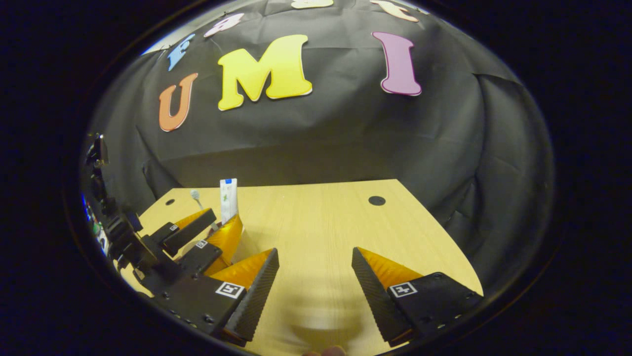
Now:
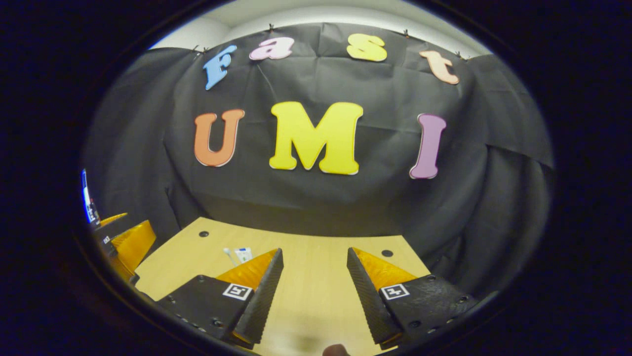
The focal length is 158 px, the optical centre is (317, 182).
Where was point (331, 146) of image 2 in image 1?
[276, 72]
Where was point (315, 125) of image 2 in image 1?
[258, 59]
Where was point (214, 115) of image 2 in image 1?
[174, 86]
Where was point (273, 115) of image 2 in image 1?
[220, 65]
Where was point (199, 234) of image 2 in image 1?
[166, 203]
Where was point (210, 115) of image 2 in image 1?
[170, 88]
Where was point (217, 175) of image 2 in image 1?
[177, 137]
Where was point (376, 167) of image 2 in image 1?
[335, 82]
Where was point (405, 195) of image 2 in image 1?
[384, 115]
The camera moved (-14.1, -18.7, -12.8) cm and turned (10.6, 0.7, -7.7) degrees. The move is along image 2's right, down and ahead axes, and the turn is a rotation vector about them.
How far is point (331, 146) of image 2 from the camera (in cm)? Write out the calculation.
In image 1: (276, 72)
Lens distortion: too large to triangulate
Estimated depth ≈ 58.3 cm
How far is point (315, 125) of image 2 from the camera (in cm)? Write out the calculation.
In image 1: (258, 59)
Lens distortion: too large to triangulate
Estimated depth ≈ 57.4 cm
